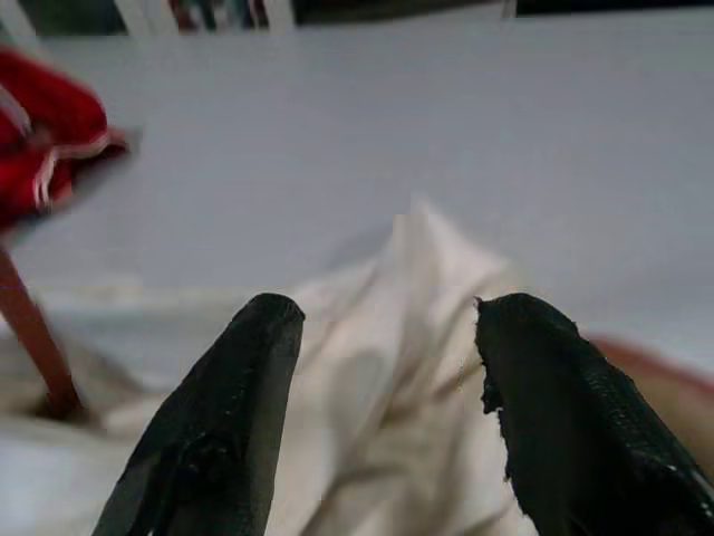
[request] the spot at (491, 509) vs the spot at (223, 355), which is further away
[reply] the spot at (491, 509)
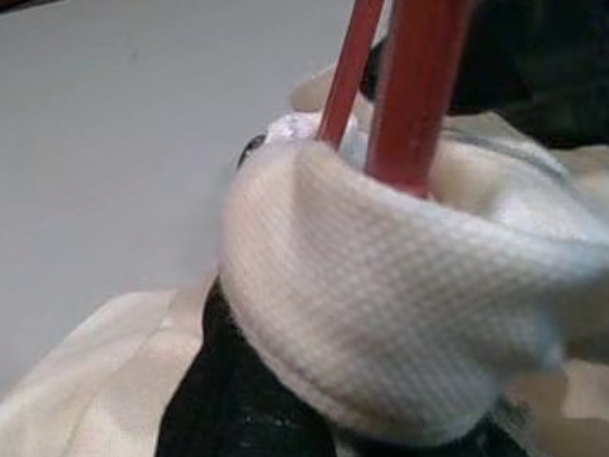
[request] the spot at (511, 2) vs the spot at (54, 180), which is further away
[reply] the spot at (54, 180)
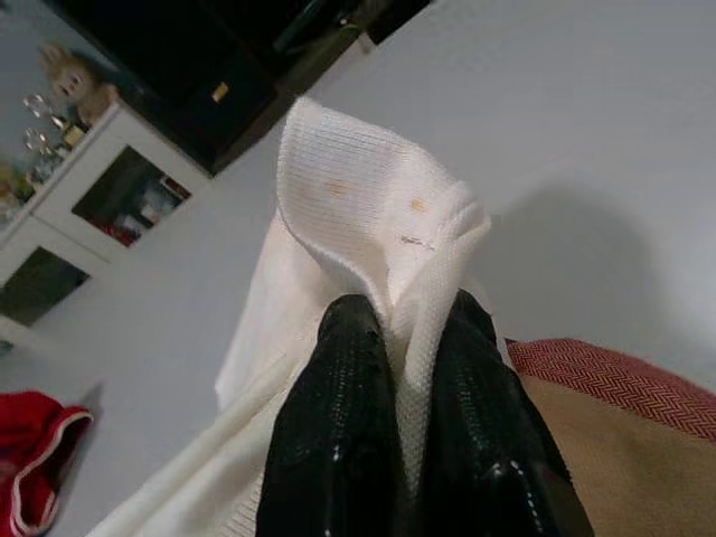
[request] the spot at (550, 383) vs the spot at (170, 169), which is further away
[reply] the spot at (170, 169)
